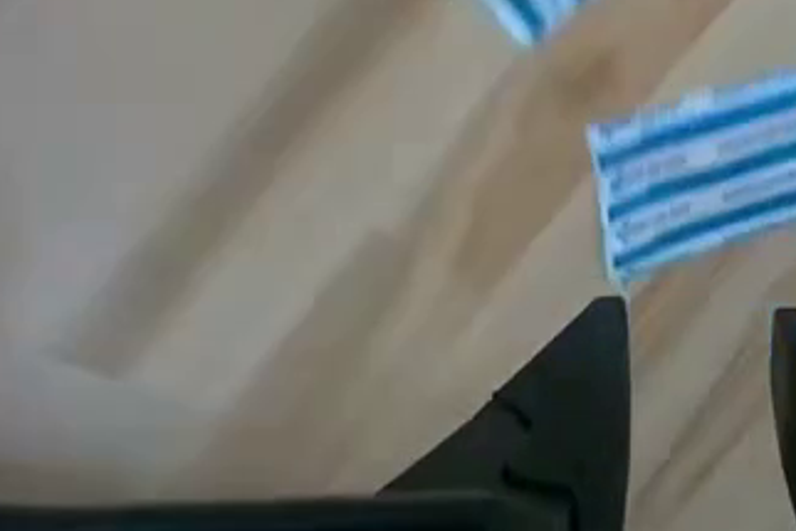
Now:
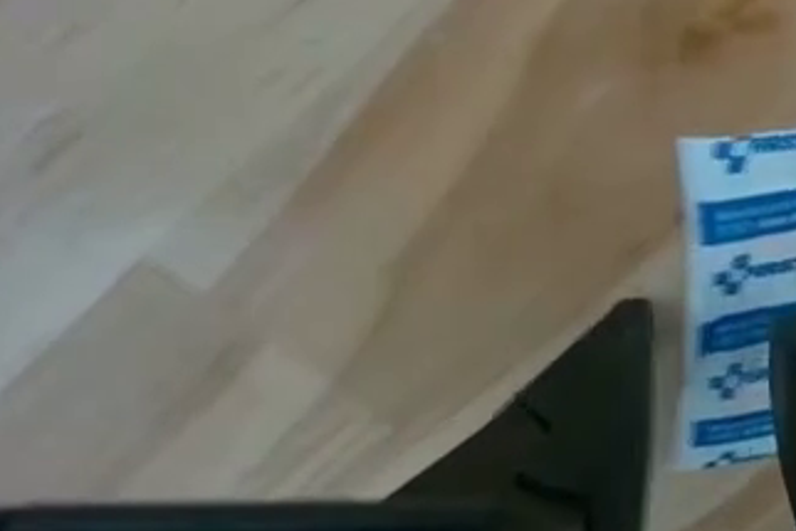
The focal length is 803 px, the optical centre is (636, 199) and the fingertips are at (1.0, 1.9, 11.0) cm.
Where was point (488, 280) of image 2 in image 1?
[514, 208]
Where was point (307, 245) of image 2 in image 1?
[430, 227]
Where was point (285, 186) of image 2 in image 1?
[416, 200]
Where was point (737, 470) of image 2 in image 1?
[638, 276]
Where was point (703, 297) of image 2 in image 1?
[606, 196]
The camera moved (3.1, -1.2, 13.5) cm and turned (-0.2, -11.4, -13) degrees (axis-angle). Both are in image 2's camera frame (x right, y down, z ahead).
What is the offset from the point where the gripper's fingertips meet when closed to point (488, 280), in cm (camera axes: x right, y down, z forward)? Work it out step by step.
In image 1: (514, 208)
Lens distortion: small
With the camera's turn undone = (514, 208) rotated by (0.2, 11.4, 13) degrees = (675, 196)
Shift in x = 675 − 488 = 187 px
Pixels from centre = 675 − 636 = 39 px
Depth = (focal length × move right − pixels from centre × move ahead) / shift = (803 × 3.1 − 39 × 13.5) / 187 = (2489.3 − 526.5) / 187 = 1962.8 / 187 = 10.5 cm
Right of the camera = (x − centre x) × depth / focal length = (488 − 636) × 10.5 / 803 = -1.9 cm
Down from the camera = (y − centre y) × depth / focal length = (280 − 199) × 10.5 / 803 = 1.1 cm
Offset = (right, down, depth) − fingertips = (-1.9, 1.1, 10.5) − (1.0, 1.9, 11.0) = (-2.9, -0.8, -0.5) cm
Would the fingertips close on that exact spot? maybe
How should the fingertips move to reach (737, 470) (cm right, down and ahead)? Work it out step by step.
In image 1: (638, 276)
Lens distortion: small
With the camera's turn undone = (638, 276) rotated by (0.2, 11.4, 13) degrees = (781, 291)
Shift in y = 291 − 470 = -179 px
Pixels from centre = 291 − 199 = 92 px
Depth = (focal length × move down − pixels from centre × move ahead) / shift = (803 × (-1.2) − 92 × 13.5) / (-179) = (-963.6 − 1242) / (-179) = -2205.6 / (-179) = 12.3 cm
Right of the camera = (x − centre x) × depth / focal length = (737 − 636) × 12.3 / 803 = 1.5 cm
Down from the camera = (y − centre y) × depth / focal length = (470 − 199) × 12.3 / 803 = 4.2 cm
Offset = (right, down, depth) − fingertips = (1.5, 4.2, 12.3) − (1.0, 1.9, 11.0) = (0.5, 2.3, 1.3) cm
Would the fingertips close on that exact spot? no
